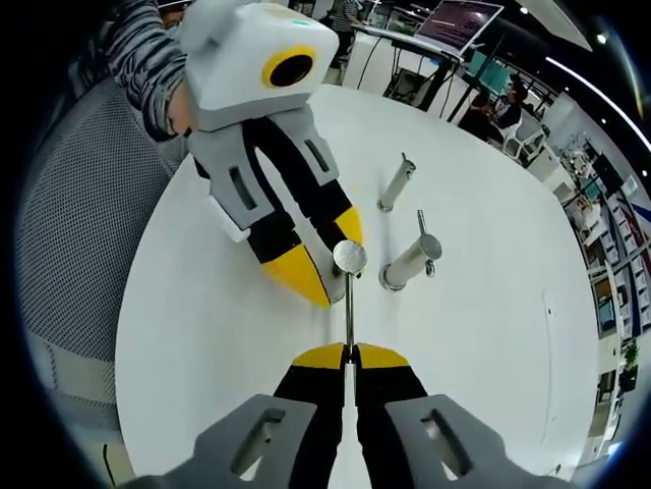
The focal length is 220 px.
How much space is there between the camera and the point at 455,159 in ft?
1.095

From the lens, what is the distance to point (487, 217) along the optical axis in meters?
0.277

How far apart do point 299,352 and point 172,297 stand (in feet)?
0.380

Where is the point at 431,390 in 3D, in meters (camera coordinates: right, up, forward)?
(0.083, -0.125, 0.148)

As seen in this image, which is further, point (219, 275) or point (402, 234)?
point (402, 234)

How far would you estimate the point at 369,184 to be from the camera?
240mm

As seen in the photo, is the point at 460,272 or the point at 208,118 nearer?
the point at 208,118

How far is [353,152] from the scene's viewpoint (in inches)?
10.40

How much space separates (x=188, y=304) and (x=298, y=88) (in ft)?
0.564

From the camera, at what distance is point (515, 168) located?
17.81 inches

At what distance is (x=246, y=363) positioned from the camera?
132 mm

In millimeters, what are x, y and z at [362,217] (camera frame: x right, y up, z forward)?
(24, 32, 216)

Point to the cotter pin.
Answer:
(348,311)

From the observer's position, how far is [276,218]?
111 millimetres

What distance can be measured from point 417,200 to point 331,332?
0.185m

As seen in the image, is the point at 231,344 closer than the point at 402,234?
Yes

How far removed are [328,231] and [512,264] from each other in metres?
0.291

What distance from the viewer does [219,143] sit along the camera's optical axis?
0.092 m
